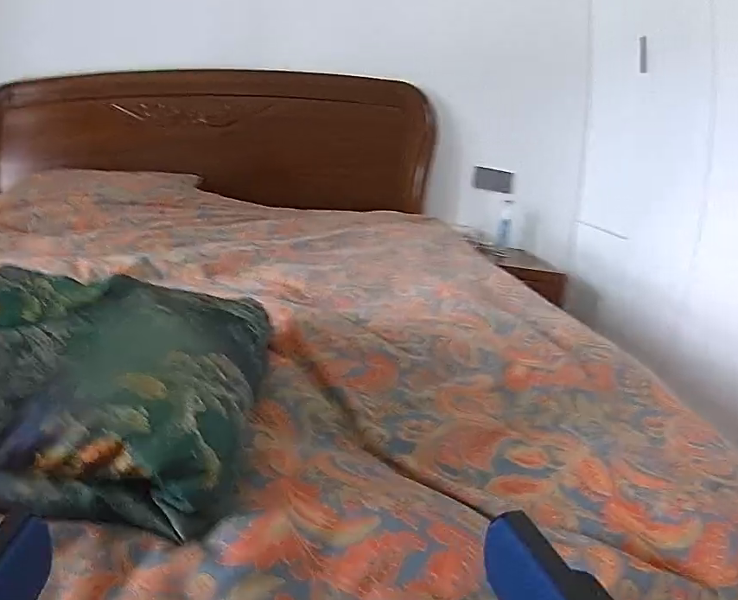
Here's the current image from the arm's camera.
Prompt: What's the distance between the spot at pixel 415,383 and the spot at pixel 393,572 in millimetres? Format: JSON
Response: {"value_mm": 292}

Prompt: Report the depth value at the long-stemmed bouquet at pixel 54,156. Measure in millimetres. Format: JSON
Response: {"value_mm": null}

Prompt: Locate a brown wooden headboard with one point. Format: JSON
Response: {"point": [207, 138]}

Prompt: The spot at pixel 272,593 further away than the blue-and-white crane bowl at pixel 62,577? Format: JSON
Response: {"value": null}

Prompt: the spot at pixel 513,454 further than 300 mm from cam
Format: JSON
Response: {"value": true}

